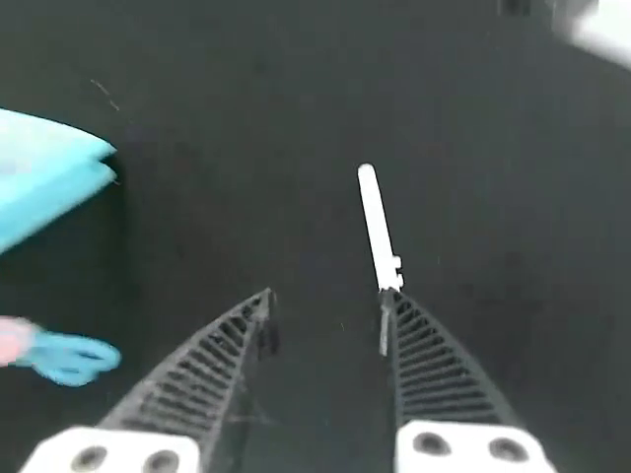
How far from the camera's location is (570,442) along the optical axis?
0.909ft

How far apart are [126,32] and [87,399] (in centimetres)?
24.8

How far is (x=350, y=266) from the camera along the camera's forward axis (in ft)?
0.942

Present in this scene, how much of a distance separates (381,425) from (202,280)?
13.5 centimetres

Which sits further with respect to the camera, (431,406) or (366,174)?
(366,174)

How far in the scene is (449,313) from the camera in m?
0.288

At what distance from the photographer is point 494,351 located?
28.6 cm

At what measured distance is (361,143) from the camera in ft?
1.050

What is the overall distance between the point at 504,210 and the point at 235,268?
195mm

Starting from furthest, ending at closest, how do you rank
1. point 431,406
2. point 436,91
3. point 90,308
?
point 436,91 → point 90,308 → point 431,406

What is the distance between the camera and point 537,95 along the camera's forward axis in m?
0.363

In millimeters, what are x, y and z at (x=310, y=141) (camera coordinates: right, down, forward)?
(-10, -67, 313)

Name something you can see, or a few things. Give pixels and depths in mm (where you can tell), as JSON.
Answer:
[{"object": "counter", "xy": [247, 99], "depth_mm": 316}, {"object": "white pen", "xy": [375, 227], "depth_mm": 299}, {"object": "pouch", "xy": [44, 168]}]

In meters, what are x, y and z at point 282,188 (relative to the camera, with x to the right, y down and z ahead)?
(-0.028, -0.032, 0.297)

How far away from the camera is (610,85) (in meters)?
0.380

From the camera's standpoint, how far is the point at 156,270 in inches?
10.41

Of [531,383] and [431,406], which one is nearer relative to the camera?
[431,406]

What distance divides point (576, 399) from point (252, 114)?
28.6 centimetres
